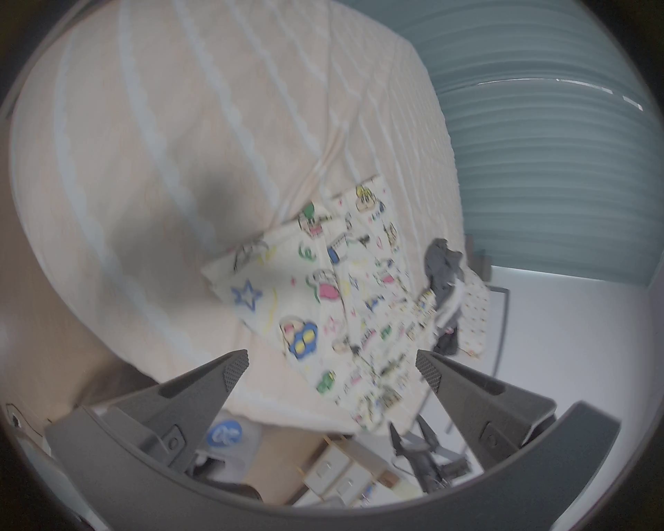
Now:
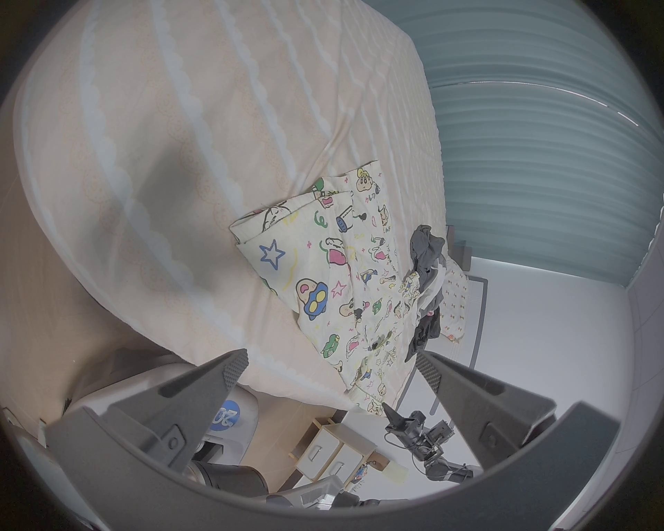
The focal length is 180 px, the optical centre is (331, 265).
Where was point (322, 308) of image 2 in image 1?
[311, 348]
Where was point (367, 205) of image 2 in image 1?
[370, 226]
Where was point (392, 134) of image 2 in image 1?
[397, 144]
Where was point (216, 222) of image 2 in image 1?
[188, 263]
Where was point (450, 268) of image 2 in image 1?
[470, 280]
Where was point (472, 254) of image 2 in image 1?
[492, 263]
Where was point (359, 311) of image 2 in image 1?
[356, 347]
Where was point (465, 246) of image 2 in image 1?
[485, 255]
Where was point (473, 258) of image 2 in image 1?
[494, 267]
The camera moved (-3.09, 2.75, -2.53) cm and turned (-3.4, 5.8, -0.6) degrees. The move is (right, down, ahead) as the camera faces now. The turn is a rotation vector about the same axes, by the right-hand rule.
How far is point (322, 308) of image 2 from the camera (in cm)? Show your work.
Same point in image 1: (311, 348)
Lens distortion: small
Without the rotation = (311, 348) rotated by (3.4, -5.8, 0.6) degrees = (292, 336)
Disparity in x = 292 - 322 = -30 px
Pixels from centre = 292 - 331 = -39 px
Depth = (focal length · move right - pixels from centre · move ahead) / disparity = (180 · (-3.09) - (-39) · (-2.53)) / (-30) = (-556.2 - 98.67) / (-30) = -654.87 / (-30) = 21.8 cm
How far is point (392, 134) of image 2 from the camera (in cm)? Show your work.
Same point in image 1: (397, 144)
Lens distortion: too large to triangulate
Depth ≈ 37.2 cm
